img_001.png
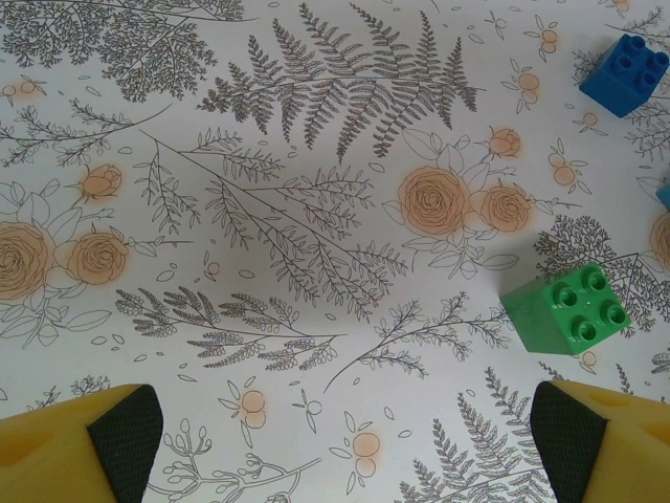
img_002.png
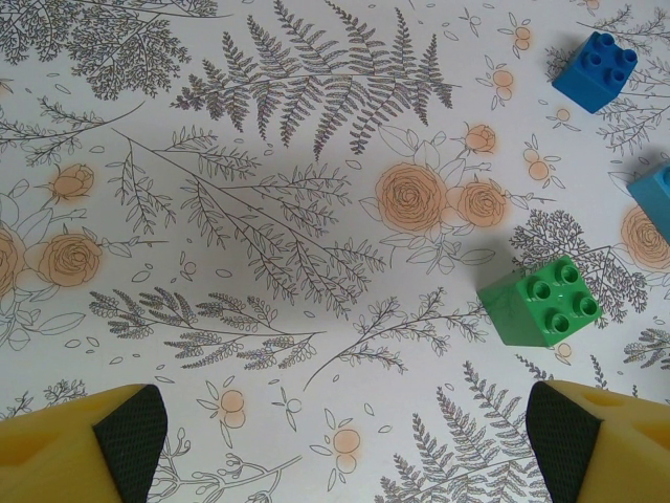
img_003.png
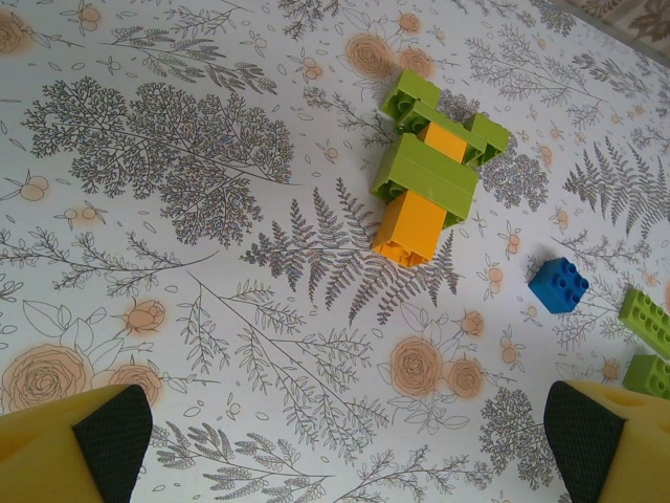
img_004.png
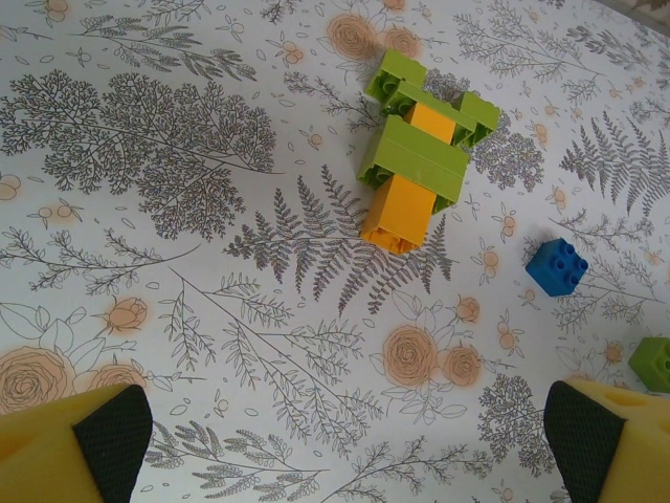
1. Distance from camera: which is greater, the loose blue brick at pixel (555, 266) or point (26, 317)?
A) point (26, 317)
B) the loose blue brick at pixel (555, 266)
B
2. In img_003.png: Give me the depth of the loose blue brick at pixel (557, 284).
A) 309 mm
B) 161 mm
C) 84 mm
A
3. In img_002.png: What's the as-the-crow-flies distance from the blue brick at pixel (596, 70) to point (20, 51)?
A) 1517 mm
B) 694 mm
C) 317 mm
C
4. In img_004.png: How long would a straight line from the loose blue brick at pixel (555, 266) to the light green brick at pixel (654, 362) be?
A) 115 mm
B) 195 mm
A
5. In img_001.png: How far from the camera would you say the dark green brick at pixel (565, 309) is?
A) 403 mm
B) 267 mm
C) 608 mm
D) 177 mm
D
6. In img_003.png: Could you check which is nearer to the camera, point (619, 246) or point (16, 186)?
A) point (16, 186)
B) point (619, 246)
A
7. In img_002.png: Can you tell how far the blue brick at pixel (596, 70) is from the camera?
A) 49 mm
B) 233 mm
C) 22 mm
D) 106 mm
B
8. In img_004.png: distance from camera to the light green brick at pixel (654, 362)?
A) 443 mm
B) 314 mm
B
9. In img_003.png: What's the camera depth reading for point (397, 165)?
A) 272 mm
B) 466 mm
A
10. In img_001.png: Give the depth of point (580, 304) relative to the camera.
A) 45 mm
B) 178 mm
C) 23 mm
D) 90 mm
B
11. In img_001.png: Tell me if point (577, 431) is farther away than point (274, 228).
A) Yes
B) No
B
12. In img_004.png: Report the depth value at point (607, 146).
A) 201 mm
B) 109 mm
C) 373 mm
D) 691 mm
C
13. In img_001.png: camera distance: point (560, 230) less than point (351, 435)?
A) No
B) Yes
A
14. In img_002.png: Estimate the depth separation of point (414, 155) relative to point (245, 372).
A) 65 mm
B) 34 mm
B
